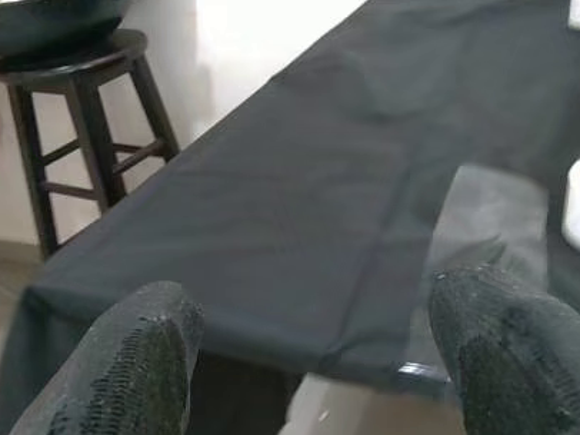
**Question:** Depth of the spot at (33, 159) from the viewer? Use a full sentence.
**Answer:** In camera coordinates, the spot at (33, 159) has a depth of 103.5 centimetres.

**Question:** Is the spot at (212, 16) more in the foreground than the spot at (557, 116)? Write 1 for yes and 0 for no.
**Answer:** 0

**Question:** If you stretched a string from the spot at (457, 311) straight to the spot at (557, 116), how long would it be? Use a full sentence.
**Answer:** Taking depth into account, the spot at (457, 311) and the spot at (557, 116) are 42.9 centimetres apart.

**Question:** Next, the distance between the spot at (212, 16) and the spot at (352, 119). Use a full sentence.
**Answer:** The distance from the spot at (212, 16) to the spot at (352, 119) is 65.6 centimetres.

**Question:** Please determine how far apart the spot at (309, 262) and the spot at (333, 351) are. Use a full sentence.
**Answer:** The 3D distance between the spot at (309, 262) and the spot at (333, 351) comes to 7.0 centimetres.

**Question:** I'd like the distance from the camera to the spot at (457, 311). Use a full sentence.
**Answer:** The z-distance from the camera to the spot at (457, 311) is 8.9 centimetres.

